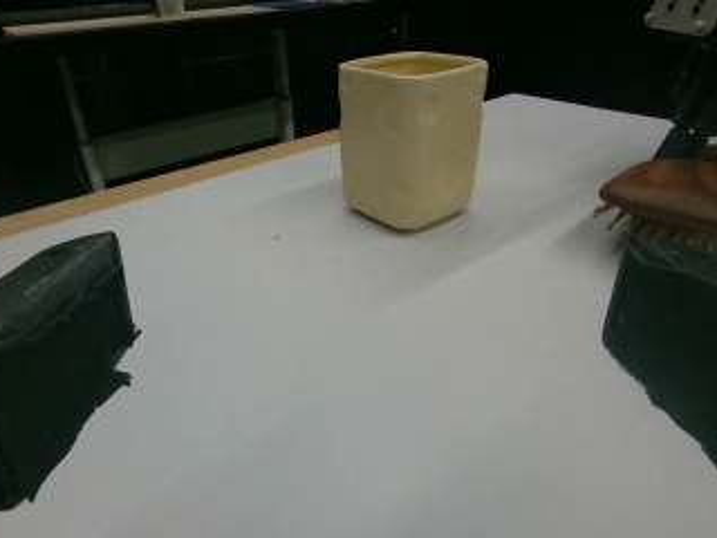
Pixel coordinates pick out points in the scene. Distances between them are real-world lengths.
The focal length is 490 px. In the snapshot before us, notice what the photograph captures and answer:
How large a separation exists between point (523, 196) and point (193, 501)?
13.35 inches

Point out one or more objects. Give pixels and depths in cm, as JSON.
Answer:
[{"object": "hairbrush", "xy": [686, 193], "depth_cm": 30.7}, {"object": "cup", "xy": [411, 135], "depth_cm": 31.0}]

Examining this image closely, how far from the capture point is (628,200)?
1.050 ft

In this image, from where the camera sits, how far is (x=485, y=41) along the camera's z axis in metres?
1.191

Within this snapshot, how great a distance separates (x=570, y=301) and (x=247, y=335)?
183 mm

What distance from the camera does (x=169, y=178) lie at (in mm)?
494

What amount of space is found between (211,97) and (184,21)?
73.9cm

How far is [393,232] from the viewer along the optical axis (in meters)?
0.358

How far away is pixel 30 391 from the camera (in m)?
0.061

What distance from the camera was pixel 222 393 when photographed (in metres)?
0.221

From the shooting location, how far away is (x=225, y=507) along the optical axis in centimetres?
17.3

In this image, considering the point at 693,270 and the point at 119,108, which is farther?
the point at 119,108

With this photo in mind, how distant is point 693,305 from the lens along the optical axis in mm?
76

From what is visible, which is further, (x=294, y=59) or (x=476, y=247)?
(x=294, y=59)

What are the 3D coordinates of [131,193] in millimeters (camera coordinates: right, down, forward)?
(-222, -73, 461)

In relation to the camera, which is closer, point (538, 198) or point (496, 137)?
point (538, 198)

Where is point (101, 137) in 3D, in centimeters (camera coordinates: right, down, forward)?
(-83.8, -42.8, 153.0)

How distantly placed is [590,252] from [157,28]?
1.052 m
